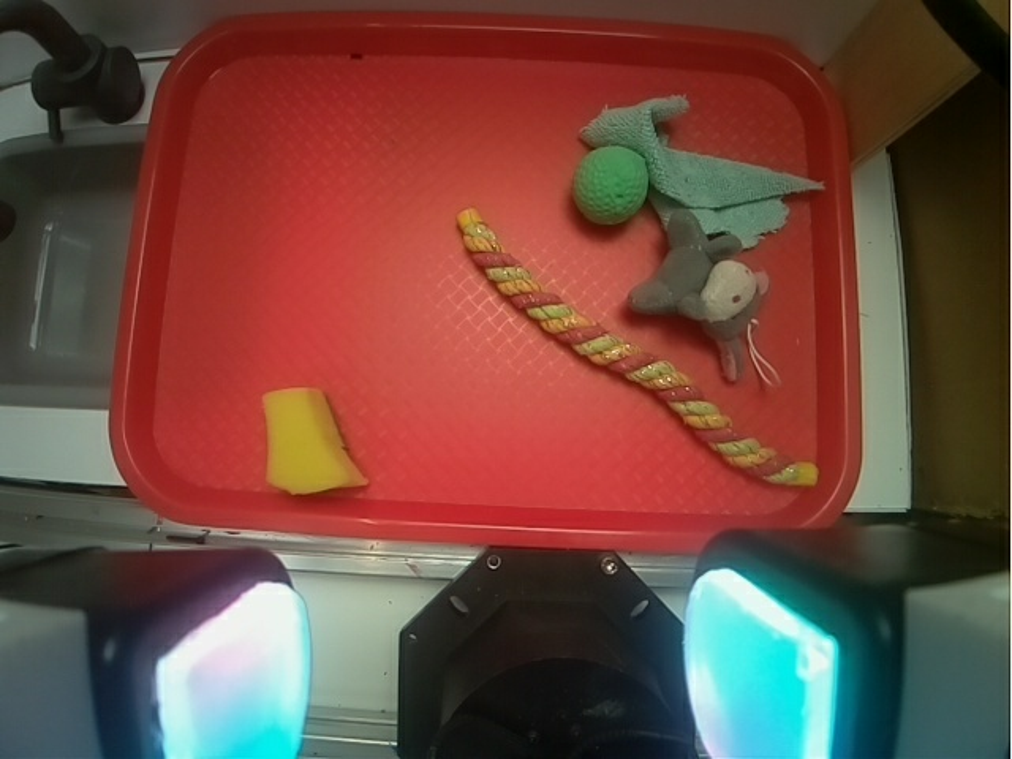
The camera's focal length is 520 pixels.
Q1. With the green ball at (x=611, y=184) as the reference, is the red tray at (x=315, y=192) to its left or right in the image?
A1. left

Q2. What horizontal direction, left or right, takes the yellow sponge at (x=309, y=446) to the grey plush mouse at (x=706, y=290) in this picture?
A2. right

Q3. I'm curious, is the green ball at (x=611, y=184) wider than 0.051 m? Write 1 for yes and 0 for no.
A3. 0

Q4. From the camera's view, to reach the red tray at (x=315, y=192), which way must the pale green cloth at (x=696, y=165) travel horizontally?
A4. left

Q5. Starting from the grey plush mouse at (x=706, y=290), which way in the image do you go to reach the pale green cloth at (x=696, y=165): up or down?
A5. up

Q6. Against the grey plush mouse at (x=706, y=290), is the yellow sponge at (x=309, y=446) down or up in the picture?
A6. down

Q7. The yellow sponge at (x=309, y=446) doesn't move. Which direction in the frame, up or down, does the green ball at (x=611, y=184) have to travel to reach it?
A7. down

